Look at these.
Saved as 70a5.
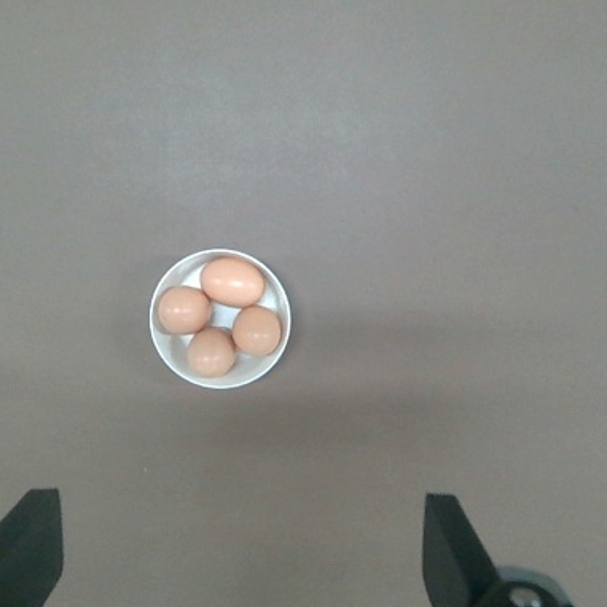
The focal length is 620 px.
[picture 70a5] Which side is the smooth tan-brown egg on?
Left.
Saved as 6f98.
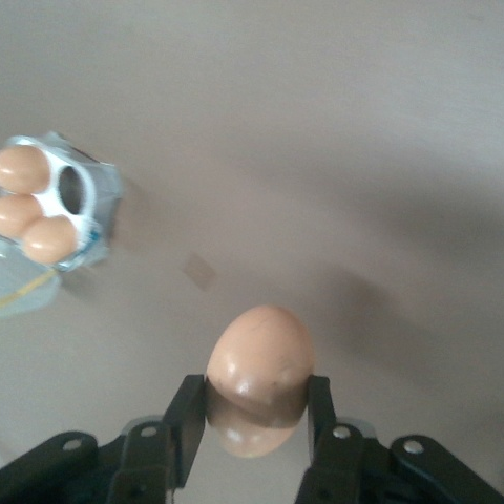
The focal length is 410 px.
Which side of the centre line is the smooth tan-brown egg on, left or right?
Left.
